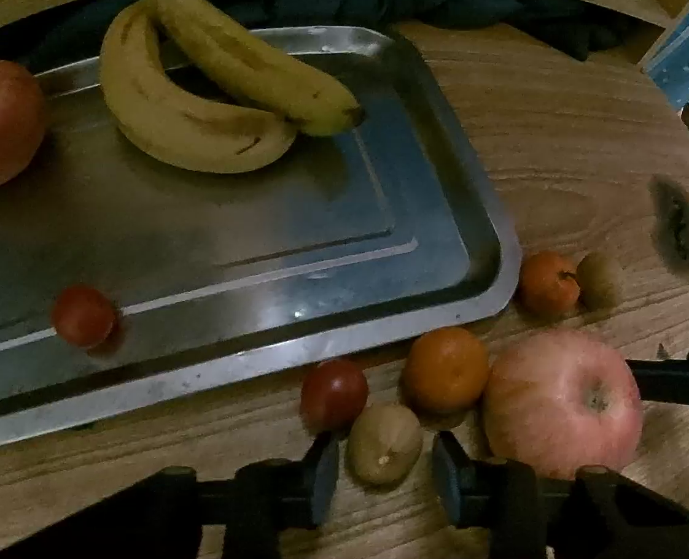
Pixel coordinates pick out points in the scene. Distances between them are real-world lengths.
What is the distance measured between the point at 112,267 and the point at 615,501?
0.655 ft

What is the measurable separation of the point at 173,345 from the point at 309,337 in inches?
2.23

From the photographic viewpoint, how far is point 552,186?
24.2cm

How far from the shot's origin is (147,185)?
0.660 ft

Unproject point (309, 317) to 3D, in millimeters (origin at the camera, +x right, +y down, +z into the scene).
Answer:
(-14, 16, 187)

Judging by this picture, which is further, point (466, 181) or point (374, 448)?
point (466, 181)

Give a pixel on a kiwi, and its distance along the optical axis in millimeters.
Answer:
[384,445], 146 millimeters

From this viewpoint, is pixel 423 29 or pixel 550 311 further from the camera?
pixel 423 29

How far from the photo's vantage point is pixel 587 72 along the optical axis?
1.016ft

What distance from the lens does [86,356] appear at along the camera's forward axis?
0.166 m

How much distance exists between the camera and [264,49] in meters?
0.203

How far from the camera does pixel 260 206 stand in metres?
0.206

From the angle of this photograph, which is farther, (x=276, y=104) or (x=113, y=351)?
(x=276, y=104)

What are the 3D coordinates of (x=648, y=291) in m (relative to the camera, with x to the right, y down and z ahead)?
(0.177, 0.002, 0.223)

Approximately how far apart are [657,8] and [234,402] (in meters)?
0.449

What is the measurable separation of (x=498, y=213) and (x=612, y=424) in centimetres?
11.4

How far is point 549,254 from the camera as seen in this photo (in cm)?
19.3

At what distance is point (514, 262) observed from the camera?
0.199 m

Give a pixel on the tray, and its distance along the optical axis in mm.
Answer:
(443, 165), 227 mm
